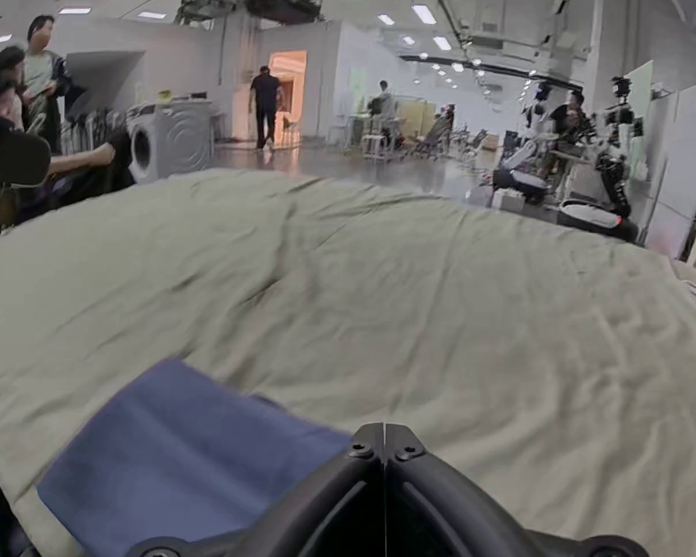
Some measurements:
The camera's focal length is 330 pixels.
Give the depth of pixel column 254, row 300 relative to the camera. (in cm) 39.3
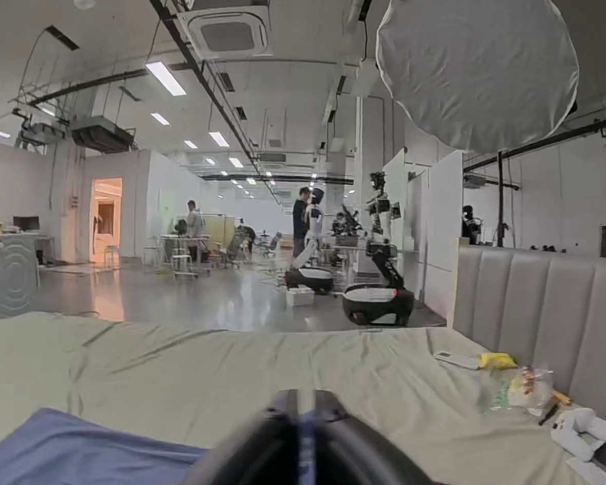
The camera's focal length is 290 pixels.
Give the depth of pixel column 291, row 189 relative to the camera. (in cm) 744.7
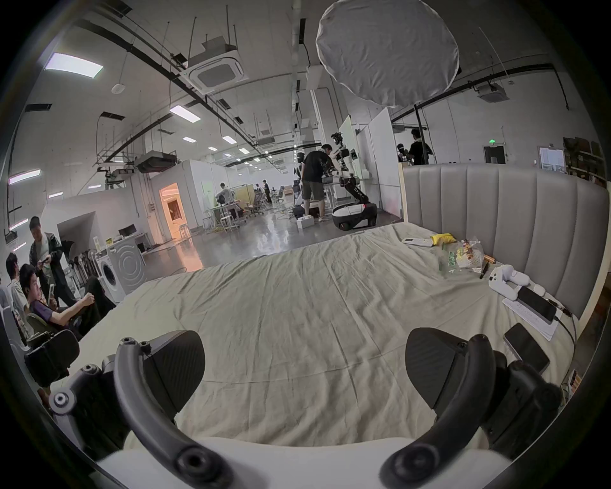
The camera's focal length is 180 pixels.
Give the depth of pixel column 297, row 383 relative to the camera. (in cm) 29.0
